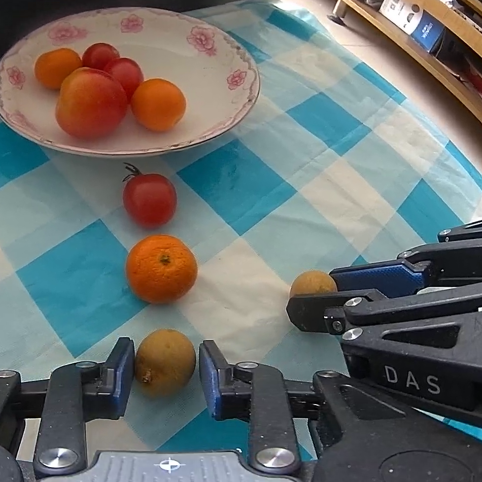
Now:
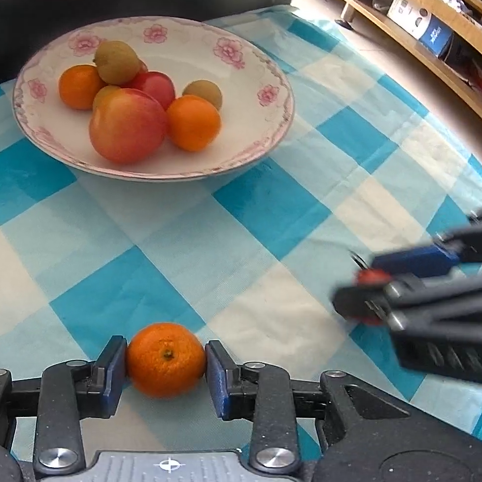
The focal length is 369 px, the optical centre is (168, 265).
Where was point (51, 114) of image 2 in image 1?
[27, 98]
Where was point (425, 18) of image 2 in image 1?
[417, 14]
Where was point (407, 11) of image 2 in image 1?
[399, 7]
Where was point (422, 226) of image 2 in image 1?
[392, 207]
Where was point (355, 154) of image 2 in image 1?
[325, 136]
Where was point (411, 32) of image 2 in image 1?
[403, 28]
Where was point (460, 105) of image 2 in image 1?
[452, 102]
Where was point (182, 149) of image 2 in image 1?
[148, 129]
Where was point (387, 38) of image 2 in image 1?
[378, 33]
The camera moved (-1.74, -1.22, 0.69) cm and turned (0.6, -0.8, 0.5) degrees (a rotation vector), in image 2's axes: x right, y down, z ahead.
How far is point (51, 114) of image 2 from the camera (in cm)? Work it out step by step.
Match in image 1: (27, 98)
Lens distortion: too large to triangulate
Depth: about 21.2 cm
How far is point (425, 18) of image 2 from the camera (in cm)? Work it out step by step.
Match in image 1: (417, 14)
Lens distortion: too large to triangulate
Depth: about 70.0 cm
